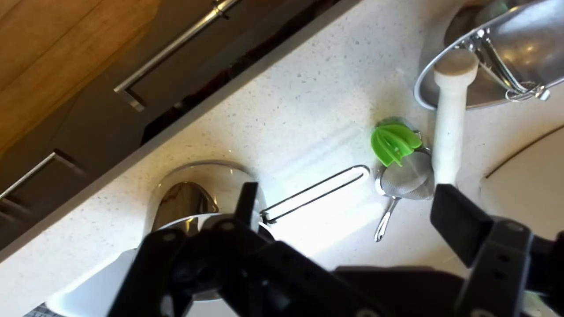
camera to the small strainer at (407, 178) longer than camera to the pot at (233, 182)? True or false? True.
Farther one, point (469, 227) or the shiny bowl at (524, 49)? The shiny bowl at (524, 49).
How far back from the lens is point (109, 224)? ~45.1 cm.
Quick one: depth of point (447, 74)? ~32.1 cm.
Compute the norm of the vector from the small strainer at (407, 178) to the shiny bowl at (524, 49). ~21.1 cm.
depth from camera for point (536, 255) ~11.1 cm.
